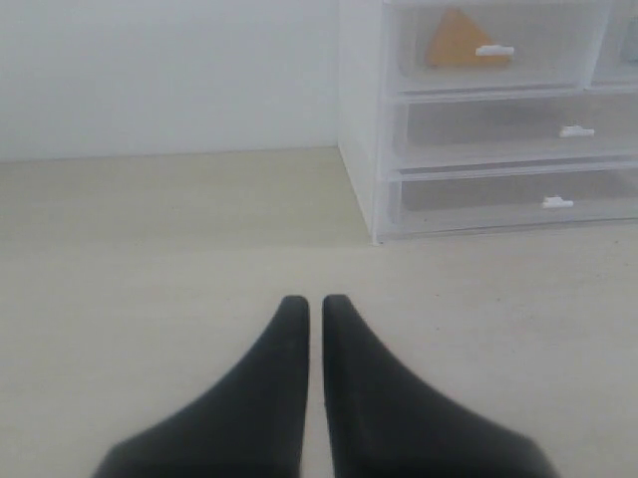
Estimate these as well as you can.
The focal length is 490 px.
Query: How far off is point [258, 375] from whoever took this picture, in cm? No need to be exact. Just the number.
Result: 8
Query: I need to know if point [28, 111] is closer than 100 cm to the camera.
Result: Yep.
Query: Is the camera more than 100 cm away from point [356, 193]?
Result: Nope.
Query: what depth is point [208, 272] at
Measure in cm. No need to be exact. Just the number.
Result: 45
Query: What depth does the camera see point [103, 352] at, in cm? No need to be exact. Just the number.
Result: 37
